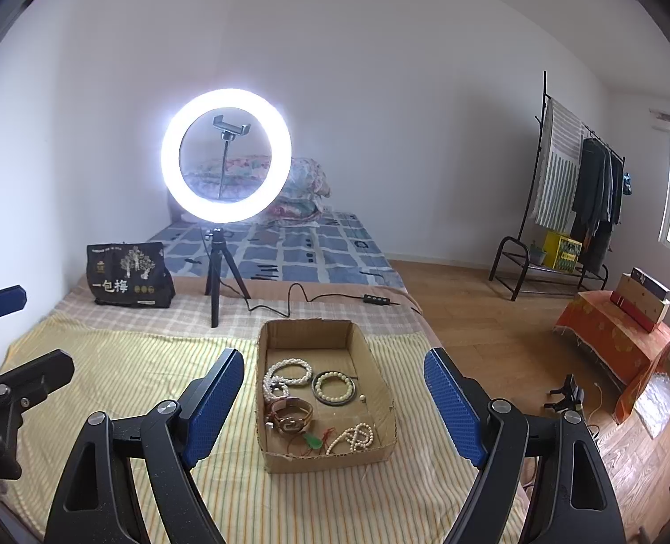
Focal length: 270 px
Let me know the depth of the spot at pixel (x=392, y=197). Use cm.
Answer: It's roughly 174.8 centimeters from the lens.
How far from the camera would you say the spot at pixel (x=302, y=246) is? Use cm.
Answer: Approximately 106.1 centimeters.
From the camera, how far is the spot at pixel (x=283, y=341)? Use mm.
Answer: 478 millimeters from the camera.
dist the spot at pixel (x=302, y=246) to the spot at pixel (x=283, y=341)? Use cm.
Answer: Somewhere around 62.5 centimeters.
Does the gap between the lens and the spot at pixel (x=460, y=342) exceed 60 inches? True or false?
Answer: false
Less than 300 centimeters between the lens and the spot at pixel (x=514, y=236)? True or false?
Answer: true
